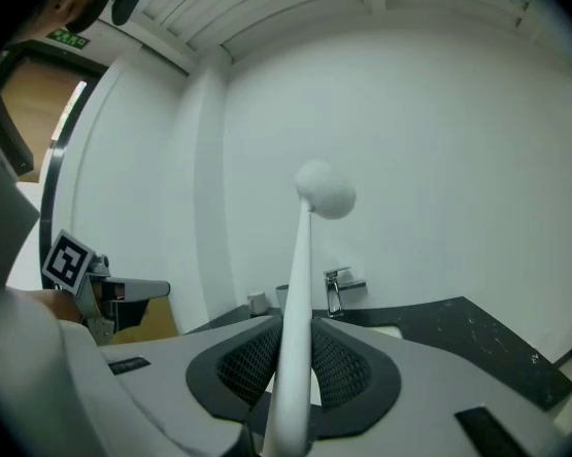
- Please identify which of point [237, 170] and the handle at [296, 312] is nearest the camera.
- The handle at [296, 312].
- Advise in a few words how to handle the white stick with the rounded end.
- Grip the shaft firmly, keep it steady
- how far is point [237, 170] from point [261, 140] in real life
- Approx. 212 millimetres.
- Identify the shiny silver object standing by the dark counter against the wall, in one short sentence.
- It is a metal faucet.
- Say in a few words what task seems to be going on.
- Holding a white stick near a sink
